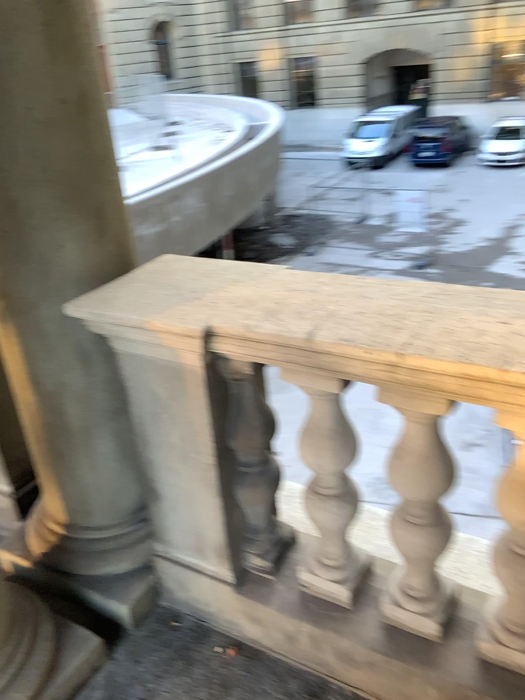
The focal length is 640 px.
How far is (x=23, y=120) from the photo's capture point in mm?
1435

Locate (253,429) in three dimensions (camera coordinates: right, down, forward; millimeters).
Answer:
(-22, 199, 1610)

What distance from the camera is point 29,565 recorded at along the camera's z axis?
1.99 m

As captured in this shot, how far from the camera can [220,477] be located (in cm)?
164

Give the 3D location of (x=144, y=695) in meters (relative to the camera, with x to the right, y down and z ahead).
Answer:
(-0.31, 0.89, 1.67)

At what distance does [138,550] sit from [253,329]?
989 mm

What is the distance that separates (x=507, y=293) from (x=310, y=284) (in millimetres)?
409

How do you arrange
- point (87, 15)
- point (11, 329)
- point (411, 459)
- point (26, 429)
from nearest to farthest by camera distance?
point (411, 459), point (87, 15), point (11, 329), point (26, 429)

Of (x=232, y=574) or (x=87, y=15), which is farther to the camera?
(x=232, y=574)

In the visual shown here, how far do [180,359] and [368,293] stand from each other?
450mm

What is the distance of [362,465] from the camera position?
1834 mm

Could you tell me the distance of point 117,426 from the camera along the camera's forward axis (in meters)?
1.84

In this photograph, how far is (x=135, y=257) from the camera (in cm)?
215

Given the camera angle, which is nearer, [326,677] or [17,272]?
[17,272]

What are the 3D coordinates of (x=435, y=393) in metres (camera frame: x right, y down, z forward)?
(0.33, 0.08, 1.24)

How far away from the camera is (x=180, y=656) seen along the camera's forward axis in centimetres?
177

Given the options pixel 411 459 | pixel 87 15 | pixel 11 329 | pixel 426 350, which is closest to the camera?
pixel 426 350

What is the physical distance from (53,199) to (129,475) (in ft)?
2.72

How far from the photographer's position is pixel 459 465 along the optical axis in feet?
4.42

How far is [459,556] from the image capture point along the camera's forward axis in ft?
6.35

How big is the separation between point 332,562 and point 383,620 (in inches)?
7.1

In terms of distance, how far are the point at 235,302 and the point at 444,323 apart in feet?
1.45
